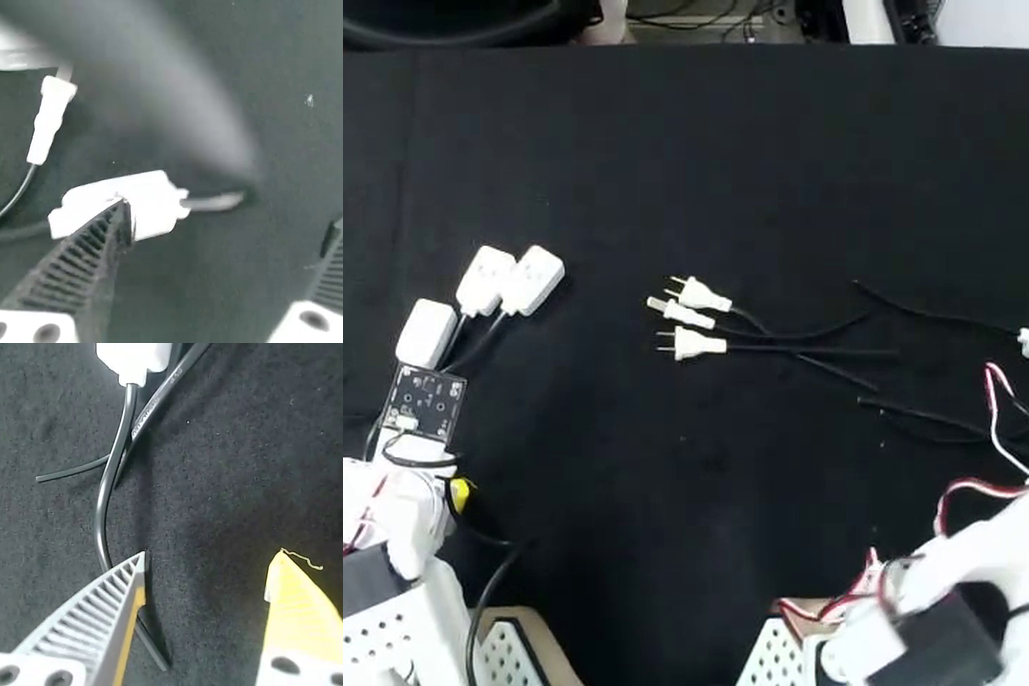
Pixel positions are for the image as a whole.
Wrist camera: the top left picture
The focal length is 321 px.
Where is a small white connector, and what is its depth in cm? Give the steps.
Pixel: (50, 118)
Endpoints: (26, 159), (62, 79)
Apparent size = sqrt((62 - 26)^2 + (159 - 79)^2) = 88 px
True size: about 4.4 cm
Distance = focal length * true size / apparent size = 321 * 4.4 / 88 = 16.1 cm
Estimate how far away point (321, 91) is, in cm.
23.0
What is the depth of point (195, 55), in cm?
19.5
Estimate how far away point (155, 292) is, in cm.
17.0
